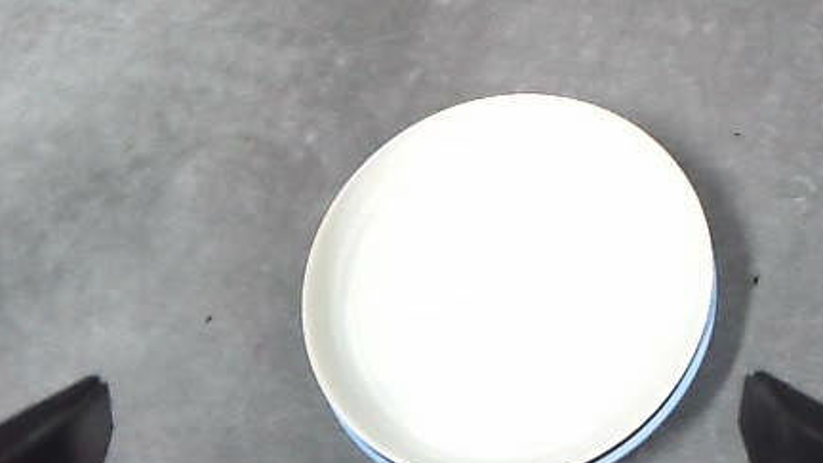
Prompt: From the camera, how far is the blue plate crescent at 679,393 in centimetres?
Response: 36.5 centimeters.

Prompt: Which way should the end effector shift to line up with the blue plate crescent at 679,393, left or right?
Response: Right.

Prompt: Looking down from my wrist, is the white plate at 507,282 off to my left?
Response: No.

Prompt: From where this photo was taken, how far away is the white plate at 507,282 in centimetres?
Response: 43.8 centimeters.

